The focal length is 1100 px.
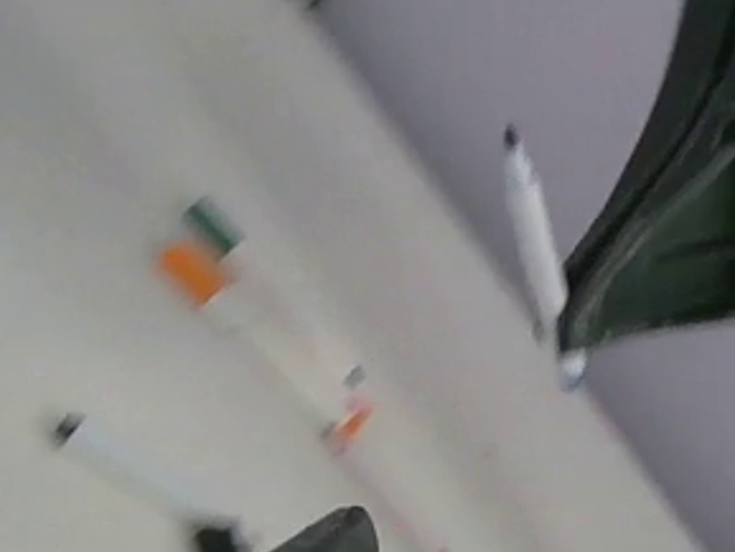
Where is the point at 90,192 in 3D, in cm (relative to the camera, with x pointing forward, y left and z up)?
(56.1, 12.3, 3.6)

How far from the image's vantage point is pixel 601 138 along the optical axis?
0.846m

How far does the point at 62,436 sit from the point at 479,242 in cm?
51.5

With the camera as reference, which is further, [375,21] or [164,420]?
[375,21]

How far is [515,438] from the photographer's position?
2.192 ft

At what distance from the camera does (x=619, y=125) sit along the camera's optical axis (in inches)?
33.00

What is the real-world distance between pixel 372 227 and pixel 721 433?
0.301 metres

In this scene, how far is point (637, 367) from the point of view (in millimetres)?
826

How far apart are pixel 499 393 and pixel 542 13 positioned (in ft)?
1.093

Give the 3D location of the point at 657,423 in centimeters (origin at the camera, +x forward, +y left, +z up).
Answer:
(81.6, -22.1, -11.2)

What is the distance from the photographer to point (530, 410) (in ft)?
2.326

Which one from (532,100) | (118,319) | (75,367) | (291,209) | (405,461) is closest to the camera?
(75,367)

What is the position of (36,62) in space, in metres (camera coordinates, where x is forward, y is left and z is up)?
(0.610, 0.156, 0.102)

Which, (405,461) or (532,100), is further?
(532,100)

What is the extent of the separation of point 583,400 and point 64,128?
389mm

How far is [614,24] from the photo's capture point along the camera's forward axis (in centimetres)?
84.0

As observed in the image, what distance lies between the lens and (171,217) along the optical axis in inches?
23.19

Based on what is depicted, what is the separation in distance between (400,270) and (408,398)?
0.127 m

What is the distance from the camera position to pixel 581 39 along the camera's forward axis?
2.804 feet

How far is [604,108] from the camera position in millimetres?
844

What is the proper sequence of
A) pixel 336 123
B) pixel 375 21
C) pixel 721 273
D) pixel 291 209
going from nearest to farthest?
pixel 721 273 < pixel 291 209 < pixel 336 123 < pixel 375 21

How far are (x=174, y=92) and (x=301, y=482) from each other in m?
0.276

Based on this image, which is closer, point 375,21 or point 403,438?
point 403,438
